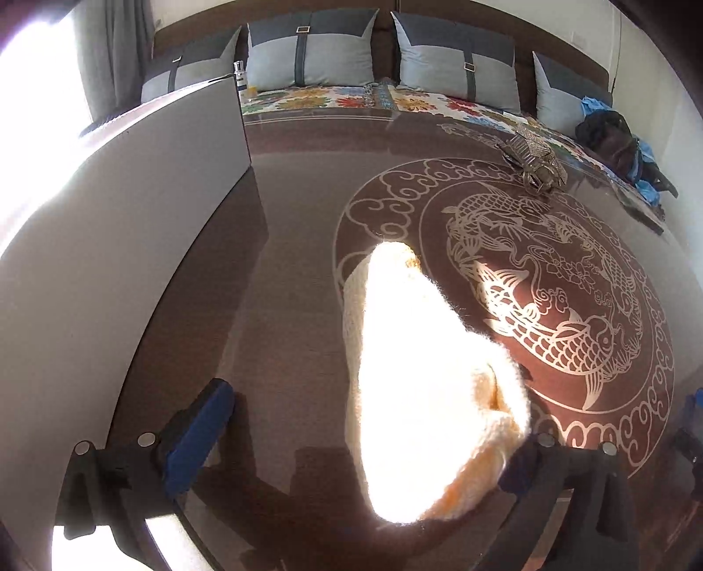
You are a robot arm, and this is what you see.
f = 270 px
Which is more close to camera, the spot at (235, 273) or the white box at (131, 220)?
That's the white box at (131, 220).
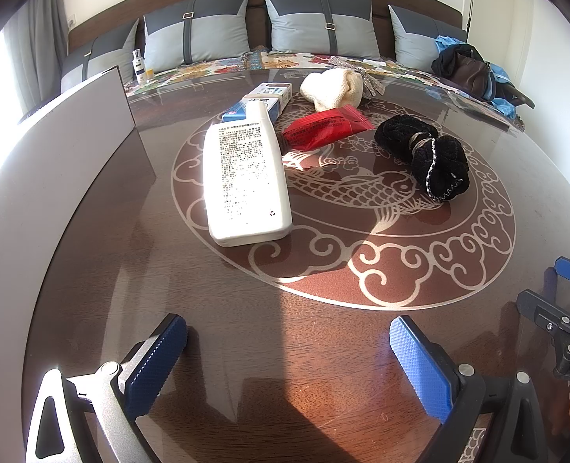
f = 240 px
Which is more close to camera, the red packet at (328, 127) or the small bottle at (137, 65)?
That's the red packet.
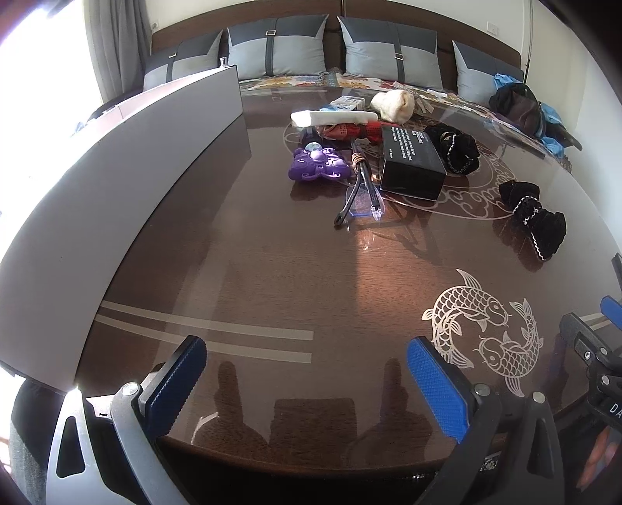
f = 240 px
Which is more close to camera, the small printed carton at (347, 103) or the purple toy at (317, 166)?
That's the purple toy.
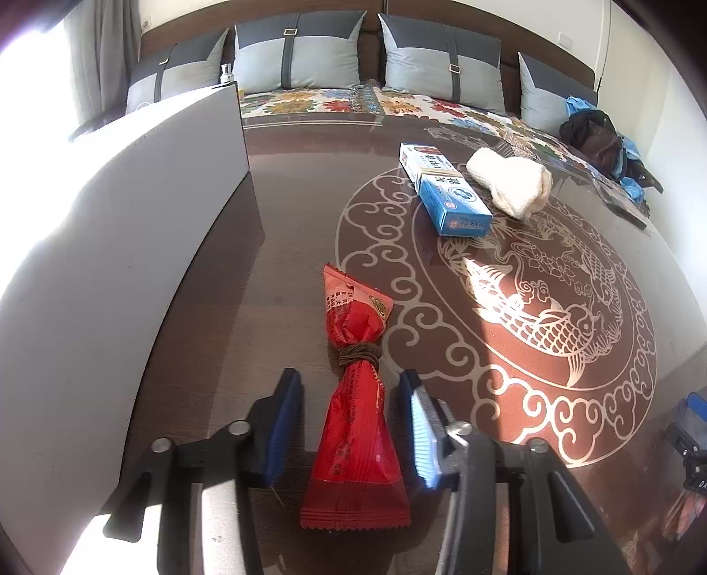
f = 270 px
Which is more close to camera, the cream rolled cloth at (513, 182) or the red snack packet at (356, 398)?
That's the red snack packet.
